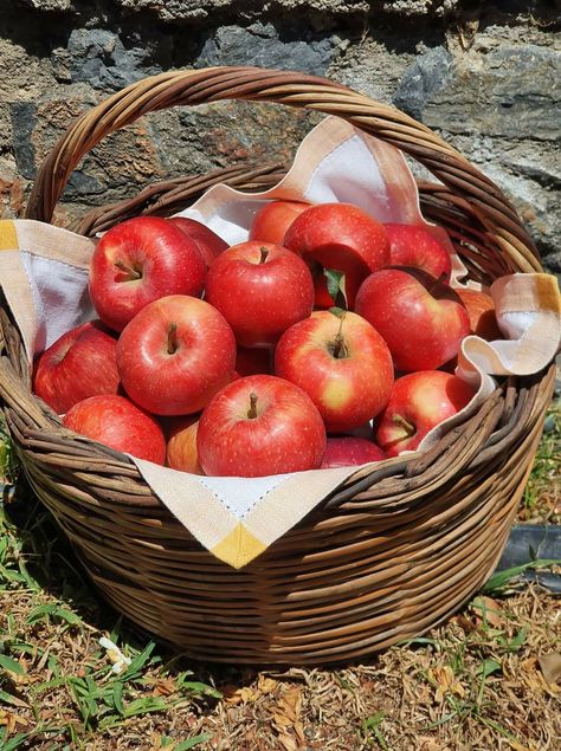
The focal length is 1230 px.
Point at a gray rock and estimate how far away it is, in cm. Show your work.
Pixel: (265, 50)
Edge pixels: (204, 45), (331, 56)
Span in pixels = sqrt((331 - 204)**2 + (56 - 45)**2) = 127 px
Physical span ~ 9.5 cm
Depth = focal length * physical span / span in pixels = 1230 * 9.5 / 127 = 92.0 cm
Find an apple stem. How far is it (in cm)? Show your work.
Pixel: (340, 340)
Edge pixels: (339, 358), (342, 310)
Span in pixels = sqrt((342 - 339)**2 + (358 - 310)**2) = 48 px
Physical span ~ 3.0 cm
Depth = focal length * physical span / span in pixels = 1230 * 3.0 / 48 = 76.9 cm
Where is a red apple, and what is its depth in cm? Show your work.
Pixel: (260, 429)
Edge pixels: (198, 434), (323, 426)
Span in pixels = sqrt((323 - 198)**2 + (434 - 426)**2) = 125 px
Physical span ~ 7.2 cm
Depth = focal length * physical span / span in pixels = 1230 * 7.2 / 125 = 70.8 cm
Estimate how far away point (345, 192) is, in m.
0.886
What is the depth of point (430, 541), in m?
0.703
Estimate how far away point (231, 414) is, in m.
0.713
